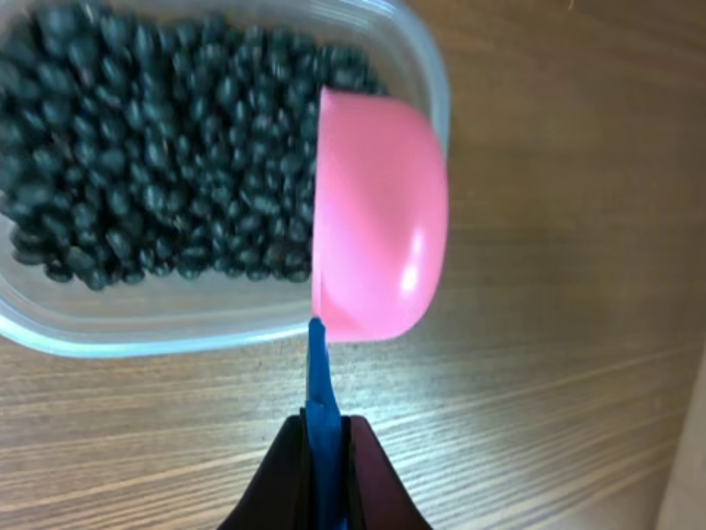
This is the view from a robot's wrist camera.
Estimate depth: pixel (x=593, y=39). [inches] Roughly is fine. 12 in
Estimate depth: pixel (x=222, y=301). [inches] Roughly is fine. 9 in
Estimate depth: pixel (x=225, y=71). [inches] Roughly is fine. 7 in
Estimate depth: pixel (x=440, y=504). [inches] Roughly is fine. 14 in
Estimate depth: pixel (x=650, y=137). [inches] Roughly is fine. 14 in
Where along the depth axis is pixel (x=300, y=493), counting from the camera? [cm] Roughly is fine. 6 cm
